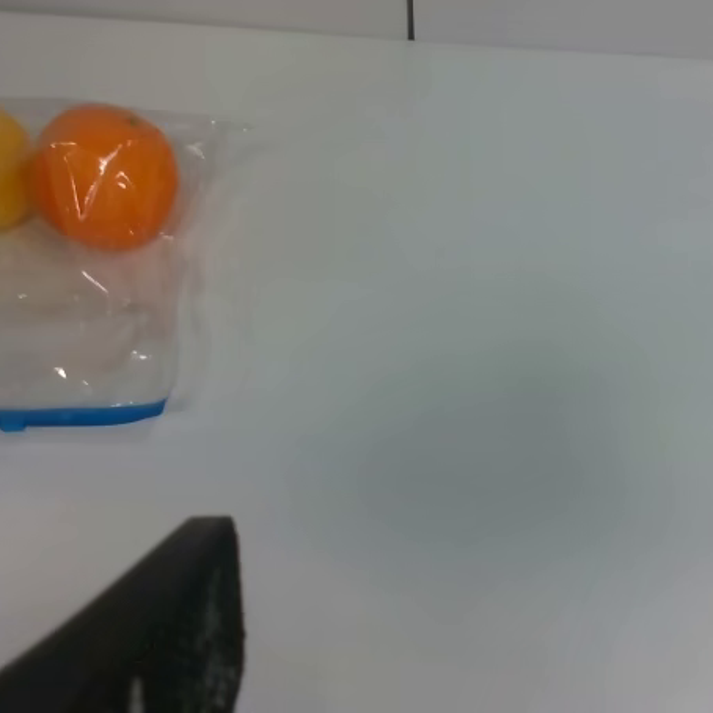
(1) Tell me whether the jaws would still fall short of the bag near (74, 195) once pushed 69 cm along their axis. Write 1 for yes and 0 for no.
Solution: 0
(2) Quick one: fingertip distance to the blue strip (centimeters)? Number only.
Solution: 38.1
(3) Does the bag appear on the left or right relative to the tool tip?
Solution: left
